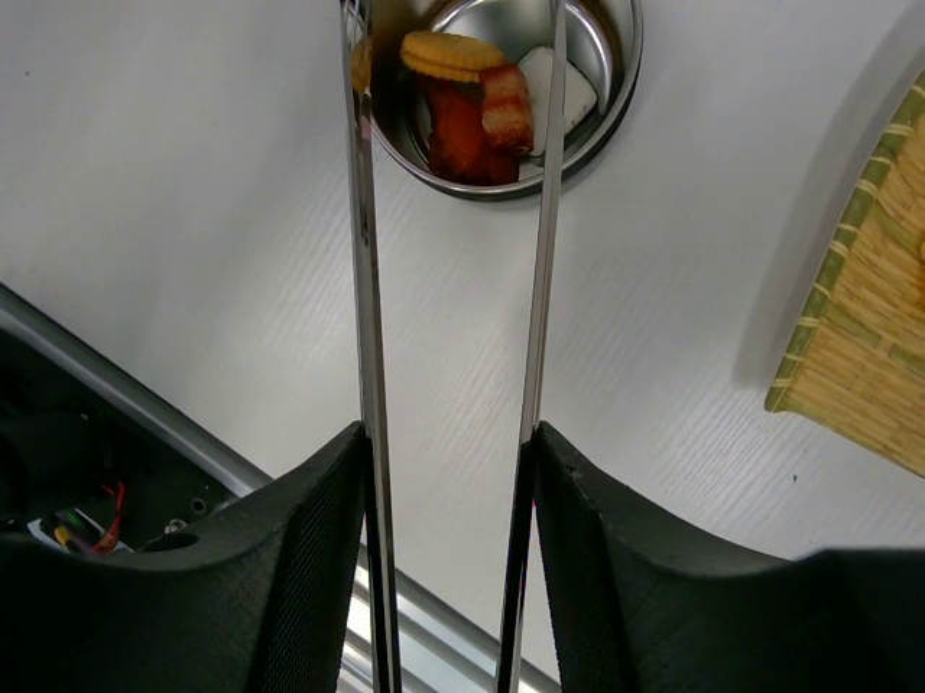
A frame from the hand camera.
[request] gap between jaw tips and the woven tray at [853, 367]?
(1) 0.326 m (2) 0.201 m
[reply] (2) 0.201 m
